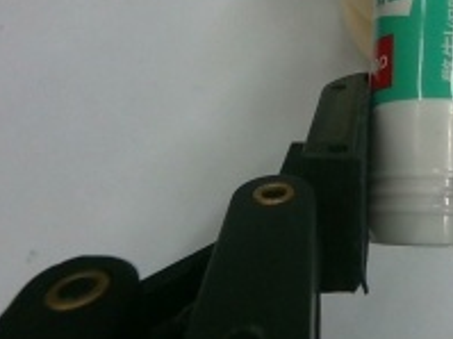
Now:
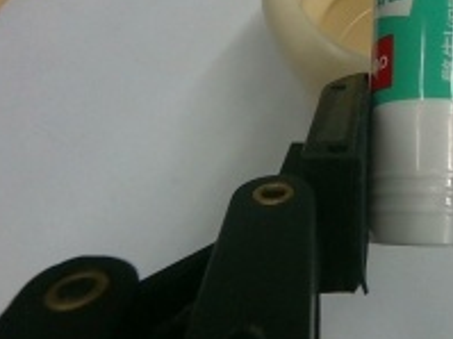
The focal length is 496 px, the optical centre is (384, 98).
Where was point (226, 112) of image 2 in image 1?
[255, 32]
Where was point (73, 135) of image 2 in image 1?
[100, 41]
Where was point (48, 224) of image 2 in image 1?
[63, 120]
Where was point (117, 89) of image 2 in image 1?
[148, 4]
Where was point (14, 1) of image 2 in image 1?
out of view
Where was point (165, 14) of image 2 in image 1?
out of view
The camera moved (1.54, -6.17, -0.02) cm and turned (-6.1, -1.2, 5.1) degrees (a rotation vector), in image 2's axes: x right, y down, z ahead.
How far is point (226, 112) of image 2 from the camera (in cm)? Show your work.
Match in image 1: (255, 32)
Lens distortion: small
With the camera's turn undone = (255, 32) rotated by (6.1, 1.2, -5.1) degrees = (256, -11)
Shift in y = -11 − 112 = -123 px
Pixels from centre = -11 − 98 = -109 px
Depth = (focal length × move down − pixels from centre × move ahead) / shift = (496 × (-6.17) − (-109) × (-0.02)) / (-123) = (-3060.32 − 2.18) / (-123) = -3062.5 / (-123) = 24.9 cm
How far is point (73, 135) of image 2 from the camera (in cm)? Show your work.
Match in image 1: (100, 41)
Lens distortion: small
With the camera's turn undone = (100, 41) rotated by (6.1, 1.2, -5.1) degrees = (103, 13)
Shift in y = 13 − 135 = -122 px
Pixels from centre = 13 − 98 = -85 px
Depth = (focal length × move down − pixels from centre × move ahead) / shift = (496 × (-6.17) − (-85) × (-0.02)) / (-122) = (-3060.32 − 1.7) / (-122) = -3062.02 / (-122) = 25.1 cm
